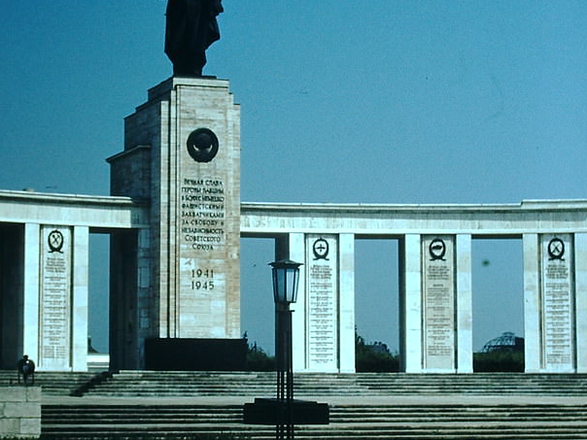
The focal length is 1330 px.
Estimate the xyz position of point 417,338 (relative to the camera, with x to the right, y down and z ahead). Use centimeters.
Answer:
(487, 466, 5243)

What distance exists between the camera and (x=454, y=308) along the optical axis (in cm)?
5264

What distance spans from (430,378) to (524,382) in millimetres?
3588

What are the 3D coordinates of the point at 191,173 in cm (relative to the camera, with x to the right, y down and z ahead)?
(-381, -175, 4993)

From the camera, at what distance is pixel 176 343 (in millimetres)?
48168

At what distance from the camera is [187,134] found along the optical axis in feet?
164

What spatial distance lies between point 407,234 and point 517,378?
7201 millimetres

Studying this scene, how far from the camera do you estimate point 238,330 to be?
49547 mm

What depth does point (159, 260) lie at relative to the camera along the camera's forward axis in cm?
4930

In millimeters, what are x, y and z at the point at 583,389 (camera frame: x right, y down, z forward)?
(10579, 6171, 48823)

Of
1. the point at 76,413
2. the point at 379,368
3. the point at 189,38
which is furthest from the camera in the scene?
the point at 379,368

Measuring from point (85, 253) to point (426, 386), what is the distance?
13.6 m

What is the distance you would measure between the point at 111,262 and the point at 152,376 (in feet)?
32.8

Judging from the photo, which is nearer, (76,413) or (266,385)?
(76,413)

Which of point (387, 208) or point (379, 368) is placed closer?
point (387, 208)

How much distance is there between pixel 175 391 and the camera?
4416 cm

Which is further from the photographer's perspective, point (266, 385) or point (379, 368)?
point (379, 368)

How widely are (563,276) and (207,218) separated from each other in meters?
14.3

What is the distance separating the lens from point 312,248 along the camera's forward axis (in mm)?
52346

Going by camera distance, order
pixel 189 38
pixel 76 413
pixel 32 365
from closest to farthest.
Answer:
pixel 76 413
pixel 32 365
pixel 189 38

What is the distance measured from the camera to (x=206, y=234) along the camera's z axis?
1963 inches

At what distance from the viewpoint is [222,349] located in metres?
48.6

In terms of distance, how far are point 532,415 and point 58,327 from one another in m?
19.6
